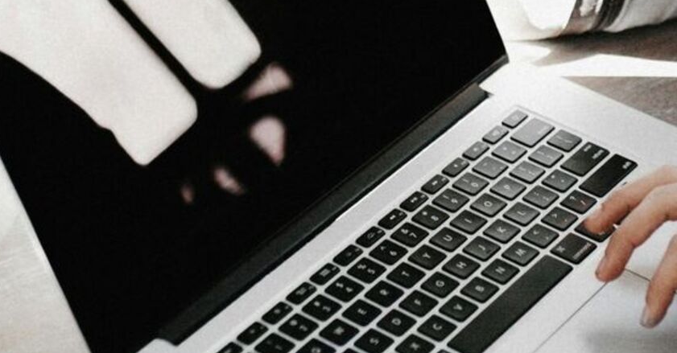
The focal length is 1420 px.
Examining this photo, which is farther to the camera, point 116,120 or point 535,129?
point 535,129

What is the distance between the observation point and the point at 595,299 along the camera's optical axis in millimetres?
779

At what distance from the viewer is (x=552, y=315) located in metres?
0.77

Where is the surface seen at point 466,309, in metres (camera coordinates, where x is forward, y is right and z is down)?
(0.77, 0.07, 0.07)

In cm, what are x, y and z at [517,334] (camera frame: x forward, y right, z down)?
(76, 9, 8)

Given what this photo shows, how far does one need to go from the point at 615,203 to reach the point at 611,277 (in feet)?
0.16

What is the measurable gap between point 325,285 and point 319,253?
0.03 metres

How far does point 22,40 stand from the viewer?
28.6 inches

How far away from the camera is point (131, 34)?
77cm

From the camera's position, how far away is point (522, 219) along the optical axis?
828 mm

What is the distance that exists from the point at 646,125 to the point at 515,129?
88 millimetres

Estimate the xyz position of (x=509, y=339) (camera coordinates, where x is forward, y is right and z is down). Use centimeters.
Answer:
(75, 9, 9)

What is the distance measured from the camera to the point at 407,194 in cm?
84

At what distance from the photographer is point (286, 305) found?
774 millimetres

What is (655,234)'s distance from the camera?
2.71 ft

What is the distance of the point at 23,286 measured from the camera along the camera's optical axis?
85cm

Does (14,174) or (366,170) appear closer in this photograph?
(14,174)

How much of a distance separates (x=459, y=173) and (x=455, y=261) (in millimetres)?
80

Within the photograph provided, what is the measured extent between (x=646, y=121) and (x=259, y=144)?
0.26 m

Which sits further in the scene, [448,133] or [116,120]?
[448,133]

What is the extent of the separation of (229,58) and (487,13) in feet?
0.66
